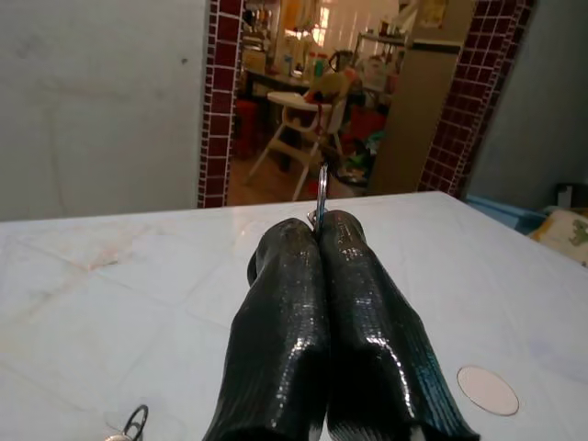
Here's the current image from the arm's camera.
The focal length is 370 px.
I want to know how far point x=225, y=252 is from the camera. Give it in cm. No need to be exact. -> 47 cm from the camera.
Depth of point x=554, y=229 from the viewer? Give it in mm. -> Estimated at 1144 mm.
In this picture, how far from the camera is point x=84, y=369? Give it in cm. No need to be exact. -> It's roughly 28 cm from the lens.
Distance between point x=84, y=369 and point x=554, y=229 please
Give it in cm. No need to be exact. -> It's about 130 cm.
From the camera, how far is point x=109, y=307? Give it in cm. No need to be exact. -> 35 cm or so.
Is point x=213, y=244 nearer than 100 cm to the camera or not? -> Yes
